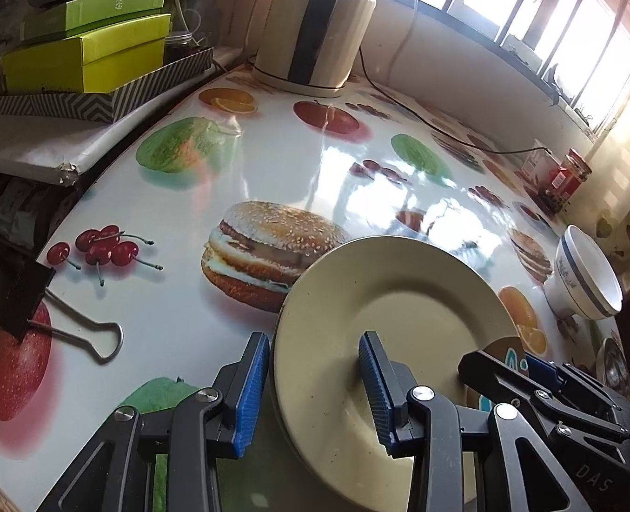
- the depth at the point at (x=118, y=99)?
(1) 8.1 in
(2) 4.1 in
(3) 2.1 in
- 1
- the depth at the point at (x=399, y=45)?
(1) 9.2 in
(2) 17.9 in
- 2
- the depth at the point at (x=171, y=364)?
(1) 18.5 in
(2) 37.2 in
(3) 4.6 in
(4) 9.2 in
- 3
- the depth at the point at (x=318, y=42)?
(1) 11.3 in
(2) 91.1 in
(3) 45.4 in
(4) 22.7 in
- 1
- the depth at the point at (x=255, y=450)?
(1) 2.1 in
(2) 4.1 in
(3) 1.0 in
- 2
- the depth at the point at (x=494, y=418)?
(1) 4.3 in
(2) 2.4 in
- 2
